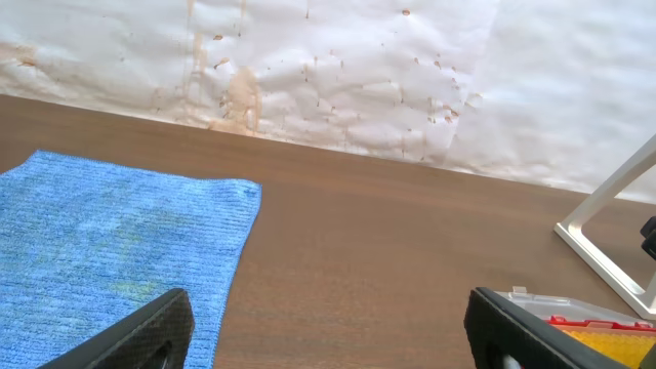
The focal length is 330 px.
which way to nudge the arm for the cloth located at [119, 234], left or right
left
How far does the hand have to reach forward to get level with the cloth located at [119, 234]? Answer in millimeters.
186
